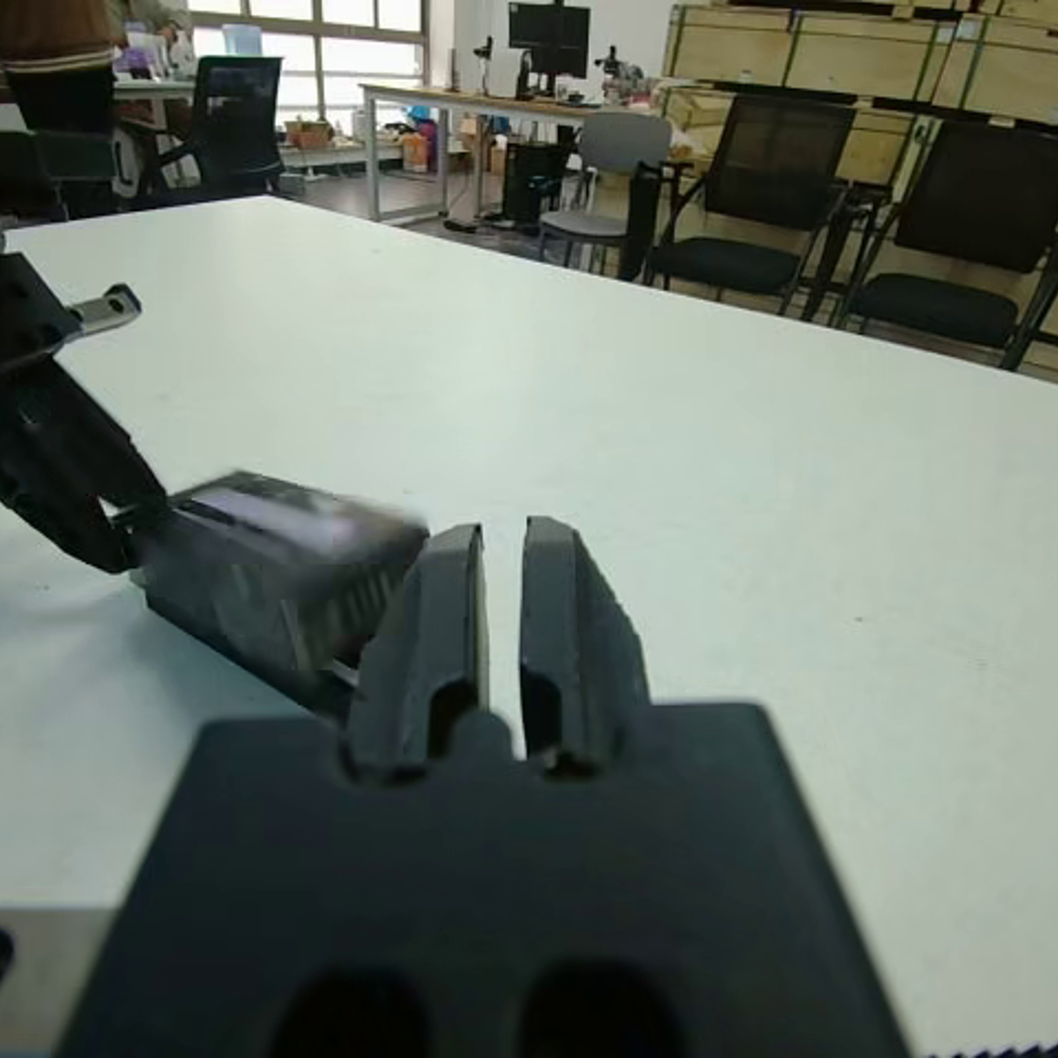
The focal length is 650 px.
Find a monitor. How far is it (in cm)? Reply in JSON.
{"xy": [552, 34], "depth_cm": 309.3}
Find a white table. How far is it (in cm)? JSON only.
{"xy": [827, 508], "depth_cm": 33.9}
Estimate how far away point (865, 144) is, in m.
2.155
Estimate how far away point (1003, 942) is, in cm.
17.1
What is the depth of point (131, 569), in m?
0.243
